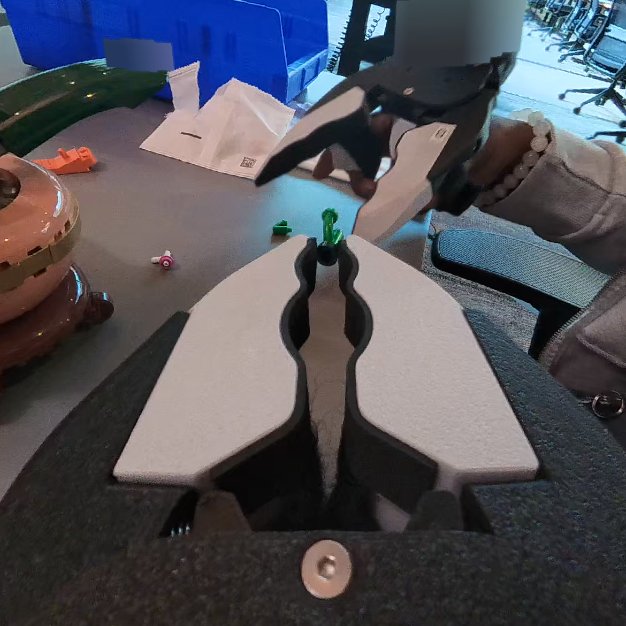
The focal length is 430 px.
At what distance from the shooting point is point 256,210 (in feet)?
1.027

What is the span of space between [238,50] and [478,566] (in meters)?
0.425

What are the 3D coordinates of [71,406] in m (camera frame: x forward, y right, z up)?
(0.184, -0.098, -0.036)

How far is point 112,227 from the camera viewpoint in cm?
27.0

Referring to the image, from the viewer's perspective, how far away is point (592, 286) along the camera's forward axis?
42.6cm

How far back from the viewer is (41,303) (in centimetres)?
18.4

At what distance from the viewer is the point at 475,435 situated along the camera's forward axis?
7.0 cm

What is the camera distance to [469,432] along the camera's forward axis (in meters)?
0.071

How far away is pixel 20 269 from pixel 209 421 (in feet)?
0.377

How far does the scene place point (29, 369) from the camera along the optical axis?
192 millimetres

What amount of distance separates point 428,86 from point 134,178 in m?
0.218

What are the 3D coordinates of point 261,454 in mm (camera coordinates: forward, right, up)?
(70, -8, -21)

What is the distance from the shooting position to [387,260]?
0.363ft

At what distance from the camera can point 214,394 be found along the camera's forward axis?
7.9 cm

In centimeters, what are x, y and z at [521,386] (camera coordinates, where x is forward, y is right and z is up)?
(7.7, 3.7, -1.2)

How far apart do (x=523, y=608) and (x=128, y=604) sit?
0.140 ft
